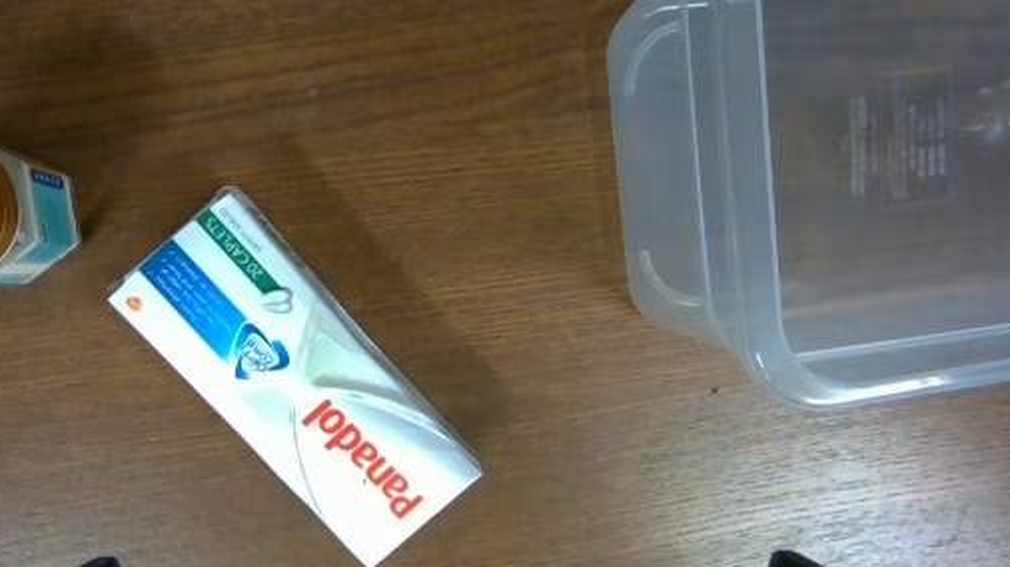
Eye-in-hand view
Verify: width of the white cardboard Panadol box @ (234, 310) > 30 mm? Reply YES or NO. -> YES
